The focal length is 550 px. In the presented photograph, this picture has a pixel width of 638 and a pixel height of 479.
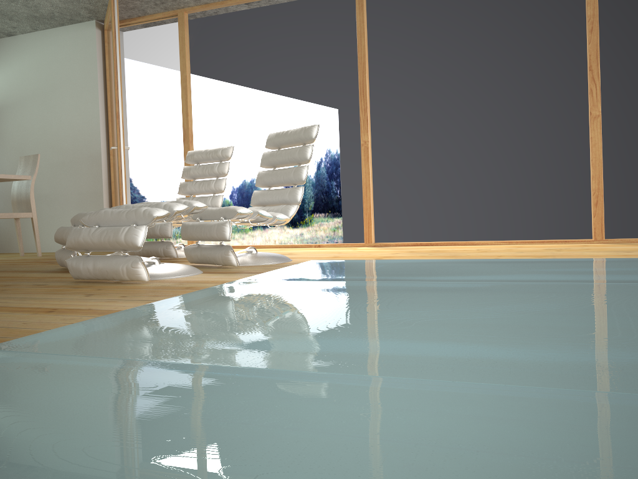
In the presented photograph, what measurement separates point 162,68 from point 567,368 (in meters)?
23.2

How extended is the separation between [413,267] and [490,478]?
2458 mm

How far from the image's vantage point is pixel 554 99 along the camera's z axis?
4.47 meters

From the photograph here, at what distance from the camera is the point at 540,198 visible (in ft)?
14.8

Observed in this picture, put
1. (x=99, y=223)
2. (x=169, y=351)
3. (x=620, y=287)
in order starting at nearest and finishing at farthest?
(x=169, y=351) → (x=620, y=287) → (x=99, y=223)

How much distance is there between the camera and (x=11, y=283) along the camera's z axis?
3105 mm

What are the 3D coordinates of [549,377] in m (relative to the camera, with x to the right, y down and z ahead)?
(0.44, 0.30, 1.06)

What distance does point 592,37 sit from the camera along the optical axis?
4338 millimetres

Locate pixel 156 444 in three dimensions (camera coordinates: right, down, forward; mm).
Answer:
(-241, 328, 818)

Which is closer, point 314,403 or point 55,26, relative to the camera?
point 314,403

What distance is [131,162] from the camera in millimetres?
20982

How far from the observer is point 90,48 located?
19.2 feet

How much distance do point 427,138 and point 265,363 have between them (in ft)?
12.8

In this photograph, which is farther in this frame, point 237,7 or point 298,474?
point 237,7

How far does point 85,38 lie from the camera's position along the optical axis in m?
5.89

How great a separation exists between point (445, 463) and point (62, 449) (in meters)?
0.55

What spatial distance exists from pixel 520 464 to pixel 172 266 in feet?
8.92

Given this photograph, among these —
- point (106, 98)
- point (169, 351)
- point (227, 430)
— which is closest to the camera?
point (227, 430)

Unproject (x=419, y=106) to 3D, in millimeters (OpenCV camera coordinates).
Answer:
(882, -1015, 4840)

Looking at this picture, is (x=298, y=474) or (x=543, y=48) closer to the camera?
(x=298, y=474)

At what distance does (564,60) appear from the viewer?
443 cm

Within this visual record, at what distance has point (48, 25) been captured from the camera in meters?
5.93

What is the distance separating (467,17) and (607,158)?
163cm
